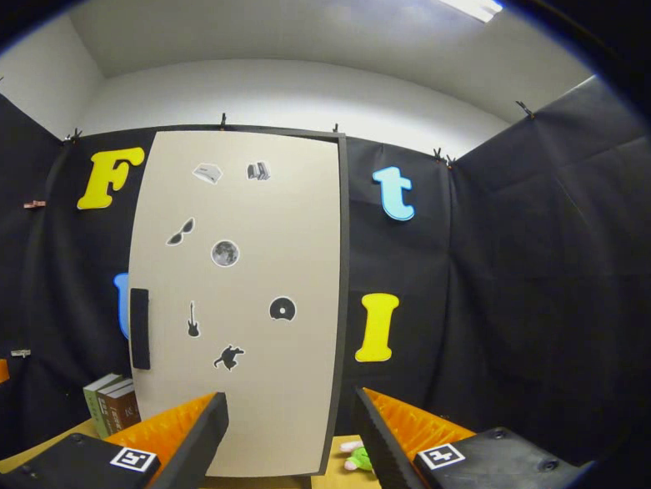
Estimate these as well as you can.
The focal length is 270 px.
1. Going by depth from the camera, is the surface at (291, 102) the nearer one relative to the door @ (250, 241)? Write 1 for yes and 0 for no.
0
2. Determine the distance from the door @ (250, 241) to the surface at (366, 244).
0.678 m.
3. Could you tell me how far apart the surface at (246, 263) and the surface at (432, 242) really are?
0.930 m.
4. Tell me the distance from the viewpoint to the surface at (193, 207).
0.371 m.
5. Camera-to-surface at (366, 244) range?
1.017 m.
